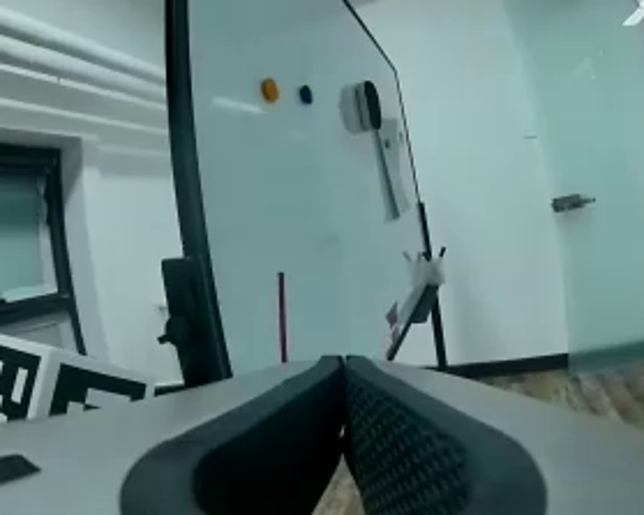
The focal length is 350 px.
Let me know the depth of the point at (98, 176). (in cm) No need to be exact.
The depth is 182 centimeters.
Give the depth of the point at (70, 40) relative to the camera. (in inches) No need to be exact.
Maybe 45 inches.
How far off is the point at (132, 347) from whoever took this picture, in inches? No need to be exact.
Maybe 80 inches.
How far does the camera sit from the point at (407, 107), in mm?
About 1963 millimeters.
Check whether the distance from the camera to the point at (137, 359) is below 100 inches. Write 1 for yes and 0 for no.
1
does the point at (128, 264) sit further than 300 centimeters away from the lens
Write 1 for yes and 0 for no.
0
